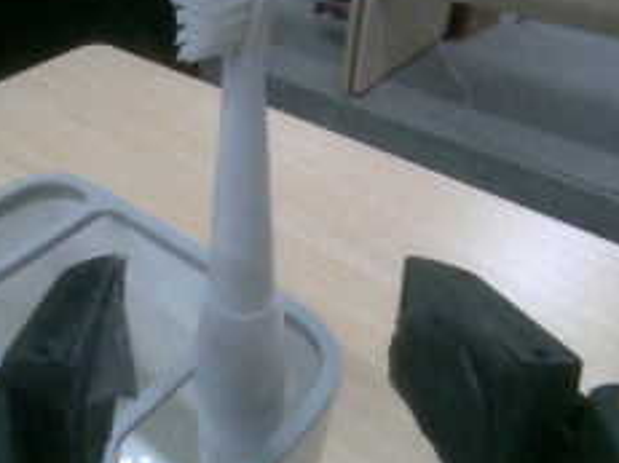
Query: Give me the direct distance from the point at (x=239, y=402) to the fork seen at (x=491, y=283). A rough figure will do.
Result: I can't answer that: there isn't a fork in the photo.
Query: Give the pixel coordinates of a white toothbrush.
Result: (x=234, y=191)
